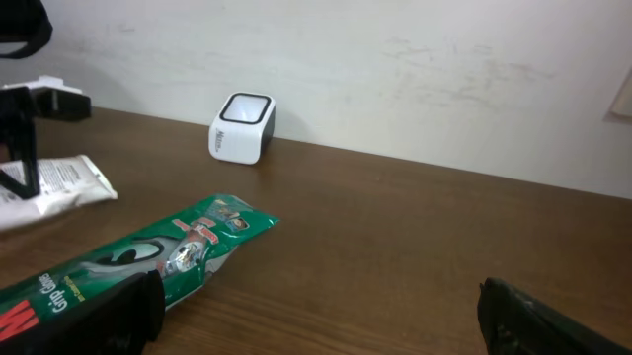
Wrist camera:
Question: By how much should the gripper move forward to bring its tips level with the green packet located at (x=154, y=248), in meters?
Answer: Approximately 0.190 meters.

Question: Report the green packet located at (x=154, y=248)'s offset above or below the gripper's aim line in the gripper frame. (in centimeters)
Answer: Down: 12.8 centimeters.

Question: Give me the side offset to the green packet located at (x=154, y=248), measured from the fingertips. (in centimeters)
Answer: Left: 16.1 centimeters.

